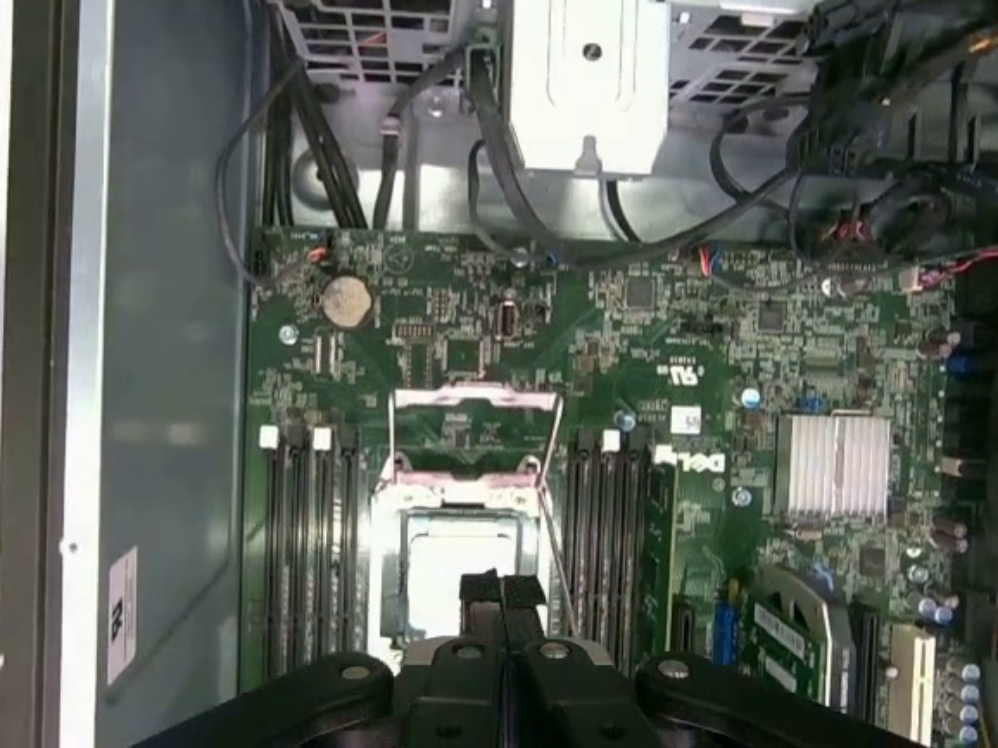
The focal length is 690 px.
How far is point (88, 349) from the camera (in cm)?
13.5
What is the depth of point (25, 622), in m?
0.134
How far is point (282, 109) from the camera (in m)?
0.296
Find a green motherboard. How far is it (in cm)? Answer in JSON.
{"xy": [688, 372], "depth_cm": 29.6}
